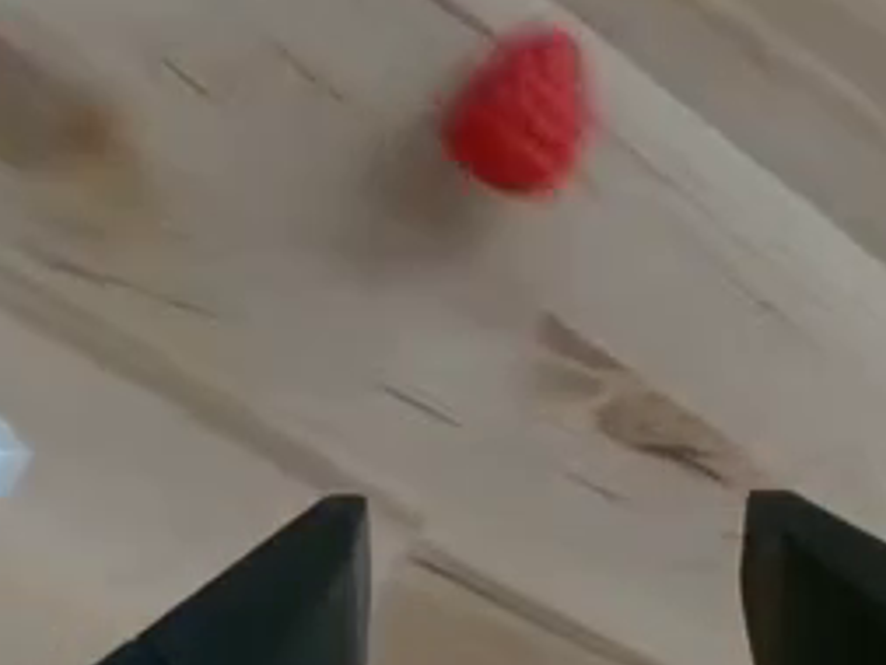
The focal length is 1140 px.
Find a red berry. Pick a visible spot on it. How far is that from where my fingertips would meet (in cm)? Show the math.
Where the fingertips would meet: at (573, 539), depth ~ 10.9 cm
Red berry: at (516, 131), depth ~ 18.0 cm
Forward = object depth - fingertip depth = 18.0 - 10.9 = 7.1 cm
Right of the fingertips ~ -0.2 cm
Down from the fingertips ~ -5.3 cm
Total distance = sqrt(forward**2 + right**2 + down**2) = sqrt(7.1**2 + (-0.2)**2 + (-5.3)**2) = 8.9 cm
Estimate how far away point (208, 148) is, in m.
0.190
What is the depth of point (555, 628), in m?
0.226
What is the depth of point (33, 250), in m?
0.189
